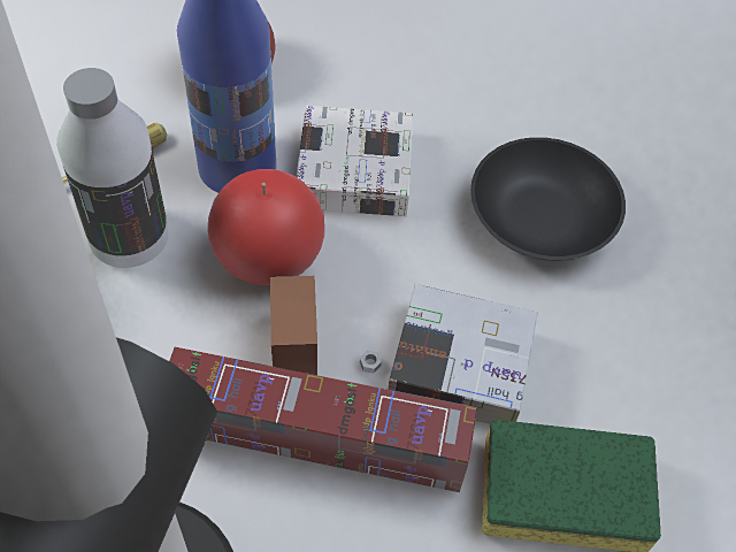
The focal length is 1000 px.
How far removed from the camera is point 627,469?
0.609 m

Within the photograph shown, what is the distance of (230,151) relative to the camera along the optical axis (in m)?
0.705

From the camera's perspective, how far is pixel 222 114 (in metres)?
0.674

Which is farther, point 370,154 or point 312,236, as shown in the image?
point 370,154

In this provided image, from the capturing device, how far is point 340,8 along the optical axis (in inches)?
34.12

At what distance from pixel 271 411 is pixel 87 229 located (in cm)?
19.5

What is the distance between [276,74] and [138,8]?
0.142m

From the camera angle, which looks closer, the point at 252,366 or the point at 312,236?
the point at 252,366

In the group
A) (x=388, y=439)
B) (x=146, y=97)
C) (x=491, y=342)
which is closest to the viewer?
(x=388, y=439)

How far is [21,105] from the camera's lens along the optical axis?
8.90 inches

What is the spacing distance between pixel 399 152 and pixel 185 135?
6.73 inches

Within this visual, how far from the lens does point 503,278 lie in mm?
716

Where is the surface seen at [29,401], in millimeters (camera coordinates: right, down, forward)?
(-99, 37, 290)

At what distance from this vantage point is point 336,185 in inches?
28.51

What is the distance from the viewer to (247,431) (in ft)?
2.011

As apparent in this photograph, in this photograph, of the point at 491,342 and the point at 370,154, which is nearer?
the point at 491,342

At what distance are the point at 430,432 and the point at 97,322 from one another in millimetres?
326

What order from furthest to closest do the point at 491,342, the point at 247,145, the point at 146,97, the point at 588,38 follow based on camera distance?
the point at 588,38
the point at 146,97
the point at 247,145
the point at 491,342

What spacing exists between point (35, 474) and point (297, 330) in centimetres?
31.5

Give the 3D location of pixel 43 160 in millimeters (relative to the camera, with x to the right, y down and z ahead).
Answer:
(-80, -28, 244)

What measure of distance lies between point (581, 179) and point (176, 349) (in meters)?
0.334

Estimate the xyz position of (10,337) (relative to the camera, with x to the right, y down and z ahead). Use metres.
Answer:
(-0.095, 0.016, 0.264)

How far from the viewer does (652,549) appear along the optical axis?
610mm
